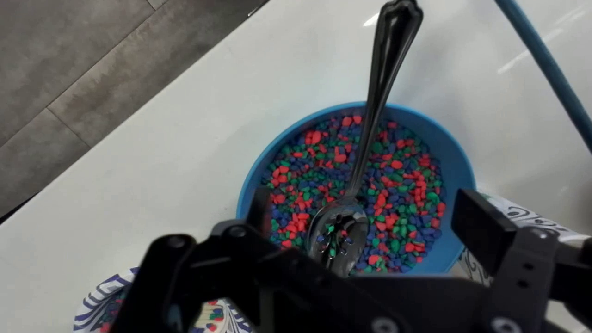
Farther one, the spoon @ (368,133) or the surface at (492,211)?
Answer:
The spoon @ (368,133)
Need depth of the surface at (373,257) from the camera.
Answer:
11.2 in
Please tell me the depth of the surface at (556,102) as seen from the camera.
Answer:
11.6 in
